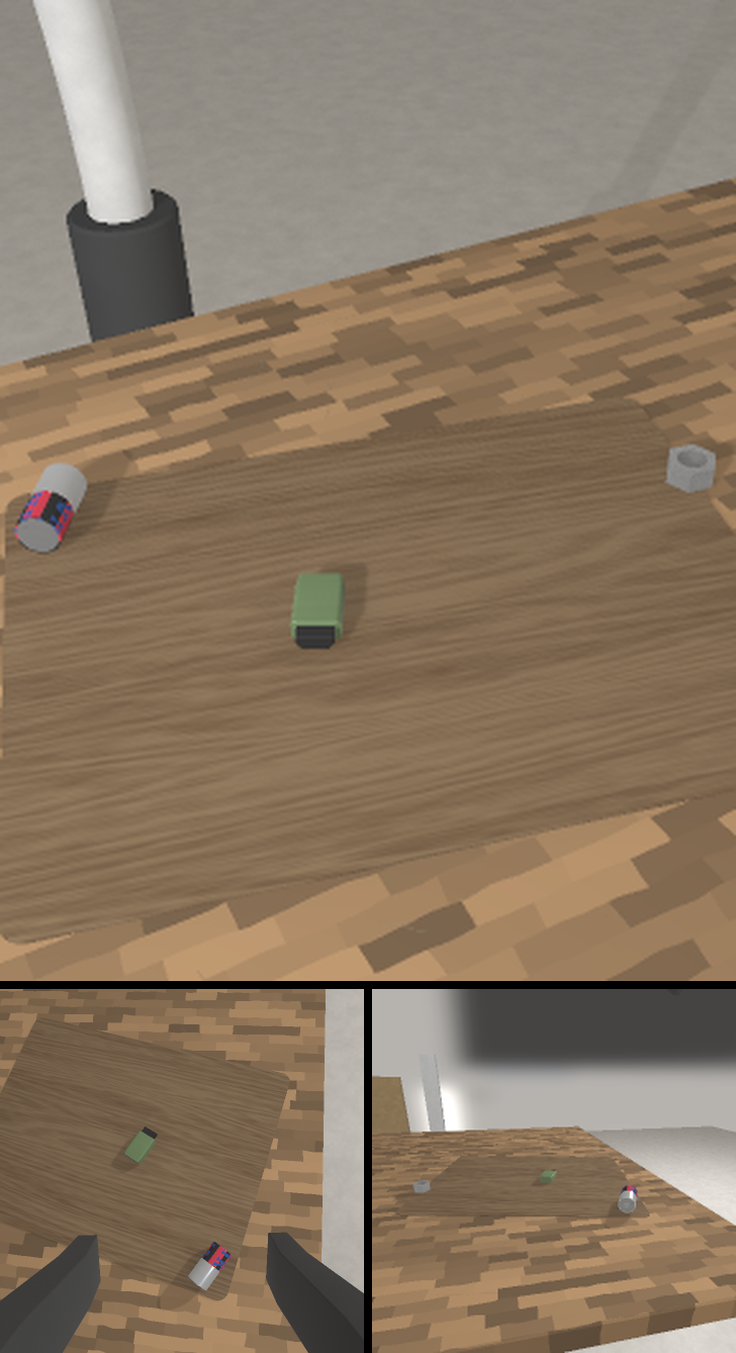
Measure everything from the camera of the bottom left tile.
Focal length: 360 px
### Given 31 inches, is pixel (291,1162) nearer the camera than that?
yes

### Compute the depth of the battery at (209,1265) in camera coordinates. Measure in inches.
In camera coordinates, the battery at (209,1265) has a depth of 15.6 inches.

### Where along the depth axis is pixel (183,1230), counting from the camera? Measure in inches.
From the lens, pixel (183,1230) is about 17.2 inches away.

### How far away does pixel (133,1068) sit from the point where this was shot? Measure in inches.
From the lens, pixel (133,1068) is about 19.8 inches away.

